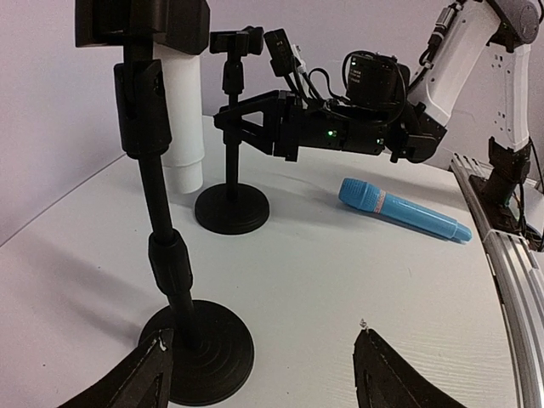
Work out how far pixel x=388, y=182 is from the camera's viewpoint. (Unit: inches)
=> The scene depth at pixel x=388, y=182 is 21 inches.
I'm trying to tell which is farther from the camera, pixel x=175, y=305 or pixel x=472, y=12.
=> For pixel x=175, y=305 versus pixel x=472, y=12, the deeper object is pixel x=472, y=12.
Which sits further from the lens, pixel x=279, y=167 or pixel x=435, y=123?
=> Between pixel x=435, y=123 and pixel x=279, y=167, the object deeper in the scene is pixel x=279, y=167.
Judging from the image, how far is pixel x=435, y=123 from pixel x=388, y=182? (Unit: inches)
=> The real-world distance between pixel x=435, y=123 and pixel x=388, y=182 is approximately 9 inches.
